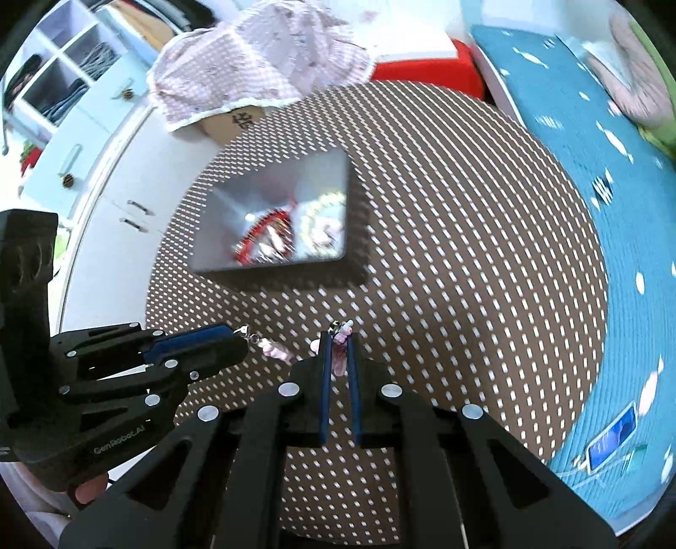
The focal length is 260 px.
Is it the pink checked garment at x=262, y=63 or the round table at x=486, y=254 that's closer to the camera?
round table
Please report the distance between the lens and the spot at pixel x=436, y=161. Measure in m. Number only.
0.229
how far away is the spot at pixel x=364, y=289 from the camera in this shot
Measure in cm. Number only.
21.4
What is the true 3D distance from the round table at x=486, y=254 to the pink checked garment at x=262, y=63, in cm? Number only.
81.3
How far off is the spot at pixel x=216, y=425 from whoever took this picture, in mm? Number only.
61
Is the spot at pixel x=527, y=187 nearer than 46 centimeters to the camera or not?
yes
